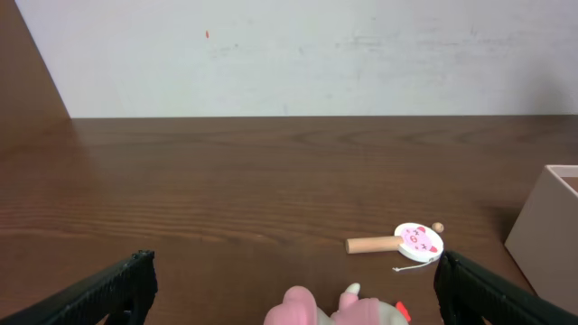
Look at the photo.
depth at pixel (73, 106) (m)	0.638
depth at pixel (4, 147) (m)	0.527
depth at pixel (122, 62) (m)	0.579
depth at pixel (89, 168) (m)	0.472
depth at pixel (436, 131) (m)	0.532
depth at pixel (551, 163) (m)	0.433
